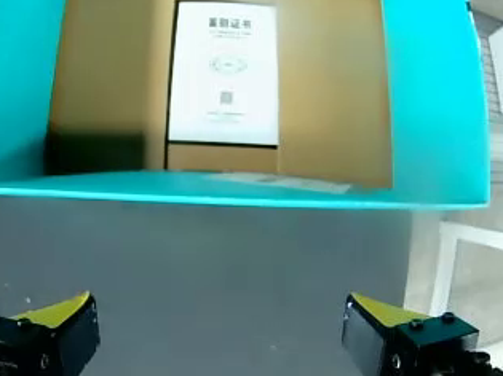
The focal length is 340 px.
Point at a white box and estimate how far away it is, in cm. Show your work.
Position in the image: (224, 96)
Endpoints: (172, 70), (276, 75)
Span in pixels = √((276 − 172)² + (75 − 70)²) = 104 px
True span ≈ 11.1 cm
Distance = focal length × true span / span in pixels = 340 × 11.1 / 104 = 36.3 cm
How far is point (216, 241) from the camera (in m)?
0.351
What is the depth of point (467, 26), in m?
0.198
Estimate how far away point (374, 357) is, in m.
0.088
